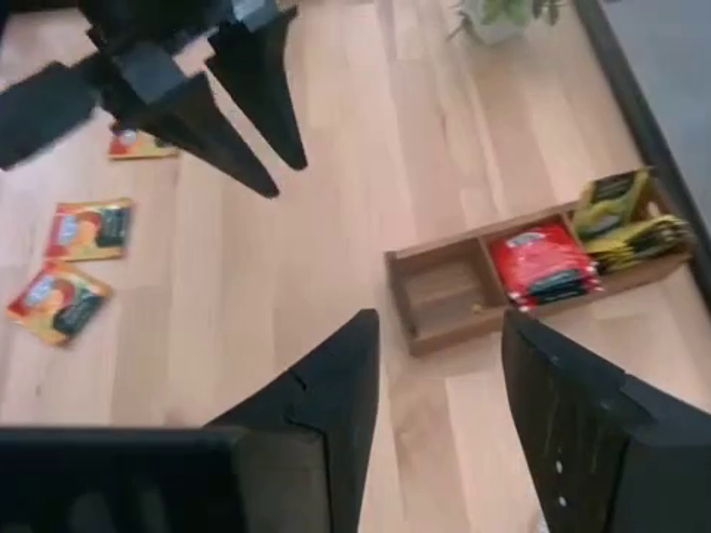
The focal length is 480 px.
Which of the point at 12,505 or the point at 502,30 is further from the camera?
the point at 502,30

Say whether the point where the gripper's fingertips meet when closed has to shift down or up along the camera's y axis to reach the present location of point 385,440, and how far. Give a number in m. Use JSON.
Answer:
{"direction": "down", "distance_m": 0.121}

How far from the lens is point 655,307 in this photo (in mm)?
402

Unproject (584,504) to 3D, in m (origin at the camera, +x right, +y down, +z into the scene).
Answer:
(0.034, 0.036, 0.069)

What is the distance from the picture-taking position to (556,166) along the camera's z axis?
1.557ft

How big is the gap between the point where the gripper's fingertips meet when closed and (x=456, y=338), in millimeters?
297

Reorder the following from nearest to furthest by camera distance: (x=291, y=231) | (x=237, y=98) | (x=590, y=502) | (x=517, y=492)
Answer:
1. (x=590, y=502)
2. (x=237, y=98)
3. (x=517, y=492)
4. (x=291, y=231)

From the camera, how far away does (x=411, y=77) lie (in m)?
0.543

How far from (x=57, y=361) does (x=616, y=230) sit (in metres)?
0.505

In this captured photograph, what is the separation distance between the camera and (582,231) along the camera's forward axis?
0.412 m

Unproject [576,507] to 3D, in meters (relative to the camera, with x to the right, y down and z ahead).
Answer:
(0.034, 0.037, 0.071)

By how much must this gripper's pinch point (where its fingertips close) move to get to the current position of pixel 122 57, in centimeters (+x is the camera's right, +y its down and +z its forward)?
(-11.5, -10.4, 9.6)

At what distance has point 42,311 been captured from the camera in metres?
0.462

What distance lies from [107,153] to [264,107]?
355mm

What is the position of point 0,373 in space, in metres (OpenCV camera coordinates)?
(-0.308, 0.094, 0.446)

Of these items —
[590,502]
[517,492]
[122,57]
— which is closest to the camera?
[590,502]

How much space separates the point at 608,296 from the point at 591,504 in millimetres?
386

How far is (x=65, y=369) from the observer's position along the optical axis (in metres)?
0.441

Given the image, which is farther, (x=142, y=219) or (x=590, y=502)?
(x=142, y=219)

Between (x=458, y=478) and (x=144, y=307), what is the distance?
0.314 metres

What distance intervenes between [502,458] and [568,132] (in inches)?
13.16

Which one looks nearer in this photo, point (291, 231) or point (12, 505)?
point (12, 505)

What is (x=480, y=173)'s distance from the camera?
1.577 feet

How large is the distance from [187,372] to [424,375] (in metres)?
0.203

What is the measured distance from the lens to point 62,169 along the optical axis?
1.761 feet

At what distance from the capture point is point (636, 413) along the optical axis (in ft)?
0.209

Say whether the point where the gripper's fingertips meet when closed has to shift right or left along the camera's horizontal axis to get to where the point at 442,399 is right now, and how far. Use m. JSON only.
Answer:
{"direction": "right", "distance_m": 0.052}
